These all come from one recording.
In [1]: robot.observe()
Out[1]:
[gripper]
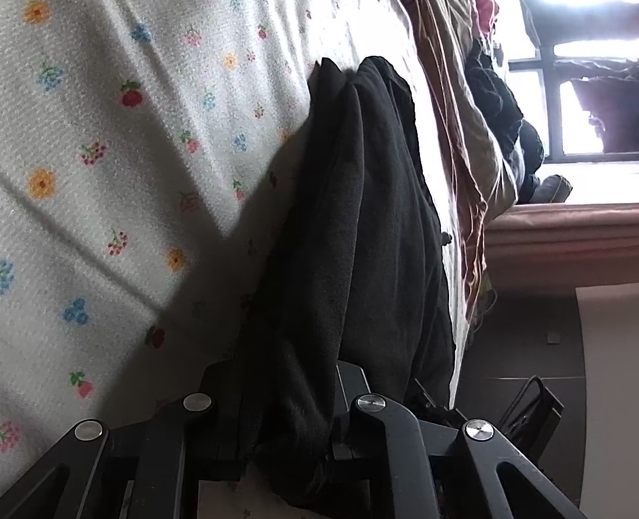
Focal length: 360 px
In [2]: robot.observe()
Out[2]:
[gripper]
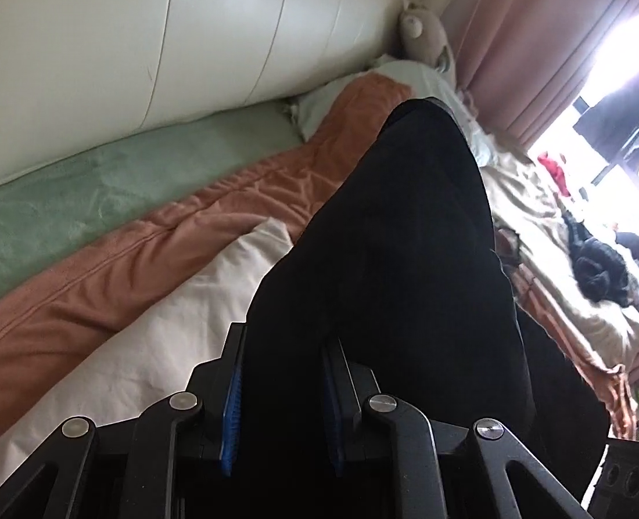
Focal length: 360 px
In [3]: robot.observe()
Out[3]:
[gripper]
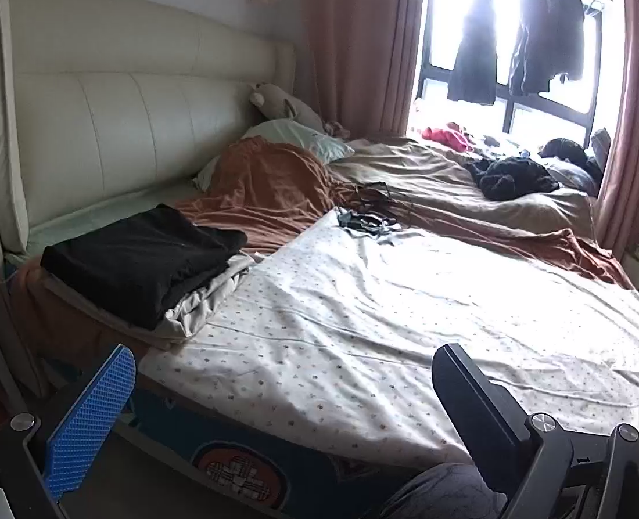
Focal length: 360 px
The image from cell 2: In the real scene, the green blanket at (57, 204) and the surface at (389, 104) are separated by 26.5 inches, point to point.
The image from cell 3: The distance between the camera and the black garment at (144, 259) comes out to 18.9 inches.
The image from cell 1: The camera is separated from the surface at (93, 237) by 2.9 inches.
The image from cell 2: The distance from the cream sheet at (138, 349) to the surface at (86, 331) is 2.6 inches.
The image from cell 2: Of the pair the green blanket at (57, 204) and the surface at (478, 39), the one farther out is the surface at (478, 39).
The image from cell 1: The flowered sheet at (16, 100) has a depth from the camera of 2.0 inches.
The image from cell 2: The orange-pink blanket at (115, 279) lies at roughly 11.8 inches from the camera.
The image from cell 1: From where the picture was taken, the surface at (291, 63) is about 6.3 inches away.
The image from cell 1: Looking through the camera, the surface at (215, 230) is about 4.5 inches away.
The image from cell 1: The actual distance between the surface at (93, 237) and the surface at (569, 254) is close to 79.9 inches.
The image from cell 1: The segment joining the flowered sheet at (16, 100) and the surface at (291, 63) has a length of 5.5 inches.
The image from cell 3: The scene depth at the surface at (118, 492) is 21.6 inches.
